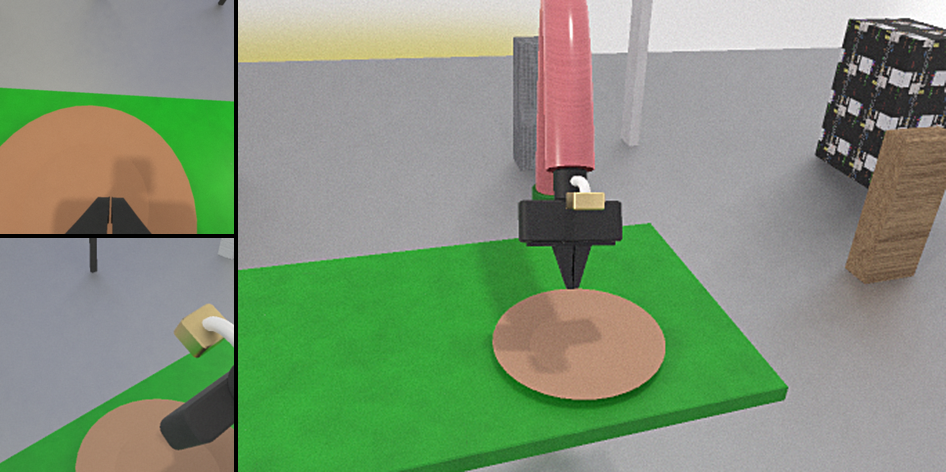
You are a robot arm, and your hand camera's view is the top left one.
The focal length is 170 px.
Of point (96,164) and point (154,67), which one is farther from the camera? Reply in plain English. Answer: It's point (154,67).
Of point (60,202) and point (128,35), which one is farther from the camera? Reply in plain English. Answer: It's point (128,35).
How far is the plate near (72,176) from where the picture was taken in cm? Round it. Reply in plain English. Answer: Depth: 21 centimeters.
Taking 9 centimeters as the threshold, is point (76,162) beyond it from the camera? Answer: yes
